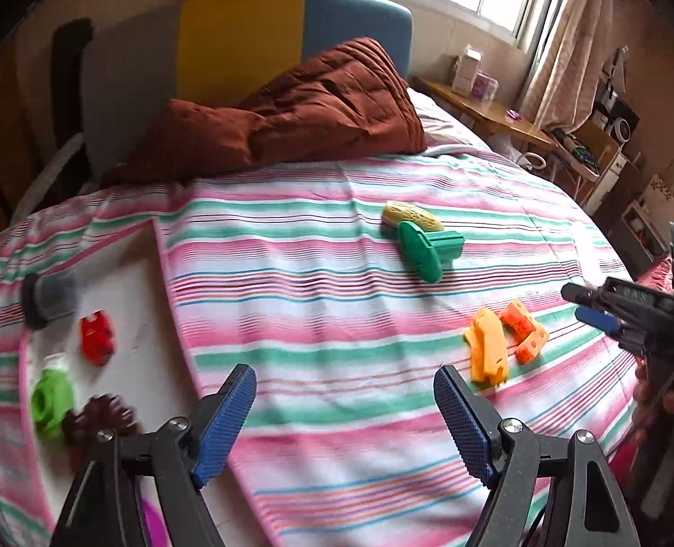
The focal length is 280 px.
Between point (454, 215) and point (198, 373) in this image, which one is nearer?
point (198, 373)

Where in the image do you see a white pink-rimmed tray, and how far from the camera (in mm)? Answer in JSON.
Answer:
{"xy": [137, 292], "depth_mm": 213}

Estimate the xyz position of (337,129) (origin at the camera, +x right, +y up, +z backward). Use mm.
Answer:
(0, 205, -359)

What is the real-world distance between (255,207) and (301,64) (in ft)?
1.50

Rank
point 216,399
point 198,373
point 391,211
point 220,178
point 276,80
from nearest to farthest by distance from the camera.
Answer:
point 216,399, point 198,373, point 391,211, point 220,178, point 276,80

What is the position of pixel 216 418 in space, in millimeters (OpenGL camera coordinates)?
(-39, -46, -75)

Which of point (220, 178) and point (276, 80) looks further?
point (276, 80)

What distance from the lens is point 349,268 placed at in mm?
268

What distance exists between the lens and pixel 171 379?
17.2 centimetres

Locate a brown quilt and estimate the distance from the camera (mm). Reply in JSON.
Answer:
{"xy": [300, 116], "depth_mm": 342}

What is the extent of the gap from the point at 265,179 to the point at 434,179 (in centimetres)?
24.7

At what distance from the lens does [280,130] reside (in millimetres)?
336

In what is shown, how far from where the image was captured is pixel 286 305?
0.23m

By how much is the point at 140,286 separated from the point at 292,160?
257 millimetres

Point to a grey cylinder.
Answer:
(46, 292)

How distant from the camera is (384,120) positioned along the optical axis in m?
0.41

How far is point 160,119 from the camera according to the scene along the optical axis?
256 millimetres

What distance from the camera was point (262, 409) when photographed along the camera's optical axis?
169 mm

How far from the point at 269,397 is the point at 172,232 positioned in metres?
0.21

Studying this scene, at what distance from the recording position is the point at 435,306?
0.26 metres
